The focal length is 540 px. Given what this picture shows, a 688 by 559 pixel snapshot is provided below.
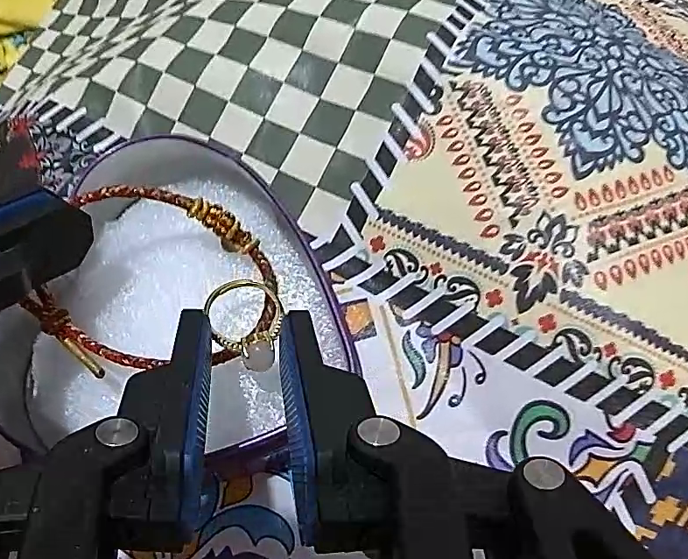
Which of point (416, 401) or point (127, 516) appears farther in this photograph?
point (416, 401)

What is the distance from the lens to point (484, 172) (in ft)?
0.526

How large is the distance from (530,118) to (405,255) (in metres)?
0.060

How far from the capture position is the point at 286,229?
14.2 centimetres

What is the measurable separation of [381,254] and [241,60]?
3.51 inches

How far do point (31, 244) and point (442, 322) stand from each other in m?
0.113

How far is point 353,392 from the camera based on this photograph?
97 mm

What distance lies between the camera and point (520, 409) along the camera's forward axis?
0.145m

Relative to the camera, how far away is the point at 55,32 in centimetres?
25.7

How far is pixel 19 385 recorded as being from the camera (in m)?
0.126

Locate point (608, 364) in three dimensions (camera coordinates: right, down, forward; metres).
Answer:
(0.073, 0.025, 0.135)

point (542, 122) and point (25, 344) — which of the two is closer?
point (25, 344)

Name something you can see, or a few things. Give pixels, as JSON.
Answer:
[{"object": "red braided bracelet", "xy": [166, 200]}]

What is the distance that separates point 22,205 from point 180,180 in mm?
48

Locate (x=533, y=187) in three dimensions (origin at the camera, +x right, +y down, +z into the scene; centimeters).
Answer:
(5.8, -2.5, 15.4)

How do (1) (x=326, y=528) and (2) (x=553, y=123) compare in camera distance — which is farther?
(2) (x=553, y=123)

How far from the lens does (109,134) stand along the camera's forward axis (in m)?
0.189

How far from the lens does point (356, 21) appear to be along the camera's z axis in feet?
0.591
